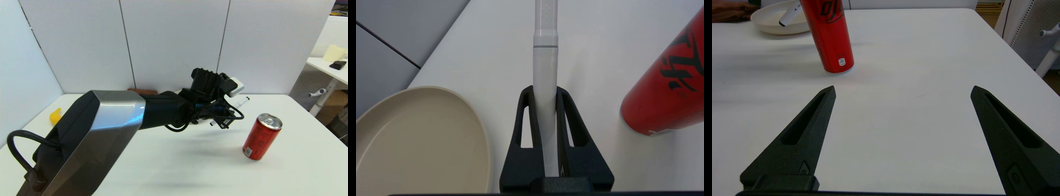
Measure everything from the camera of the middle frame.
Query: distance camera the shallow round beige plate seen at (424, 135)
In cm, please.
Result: 24.7 cm.
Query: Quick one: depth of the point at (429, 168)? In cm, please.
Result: 22.7 cm.
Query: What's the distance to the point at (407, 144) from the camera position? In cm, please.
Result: 24.6 cm.
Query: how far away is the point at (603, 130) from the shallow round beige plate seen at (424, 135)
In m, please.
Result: 0.242 m.
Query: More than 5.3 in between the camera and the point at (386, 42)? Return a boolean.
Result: True
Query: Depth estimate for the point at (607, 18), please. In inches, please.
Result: 10.5 in.
